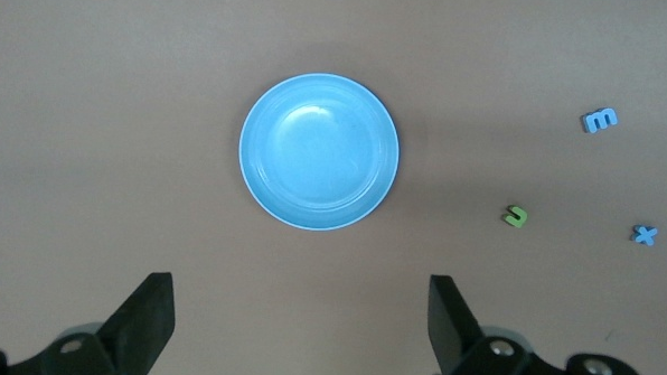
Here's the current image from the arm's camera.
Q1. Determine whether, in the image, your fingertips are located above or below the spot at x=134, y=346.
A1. Above

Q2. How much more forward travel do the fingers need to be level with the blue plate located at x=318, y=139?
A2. 400 millimetres

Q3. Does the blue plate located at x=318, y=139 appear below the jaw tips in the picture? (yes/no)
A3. No

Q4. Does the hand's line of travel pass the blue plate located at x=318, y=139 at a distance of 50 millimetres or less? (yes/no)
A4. Yes

